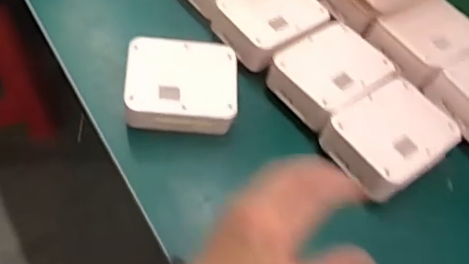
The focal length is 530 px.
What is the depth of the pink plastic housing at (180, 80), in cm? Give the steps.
Edge pixels: (124, 86), (237, 86)
True size ≈ 13.5 cm
Apparent size = 237 − 124 = 113 px
Depth = focal length × true size / apparent size = 530 × 13.5 / 113 = 63.3 cm
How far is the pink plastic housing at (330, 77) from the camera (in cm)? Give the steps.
Edge pixels: (283, 104), (367, 41)
True size ≈ 12.6 cm
Apparent size = √((367 − 283)² + (104 − 41)²) = 105 px
Depth = focal length × true size / apparent size = 530 × 12.6 / 105 = 63.6 cm
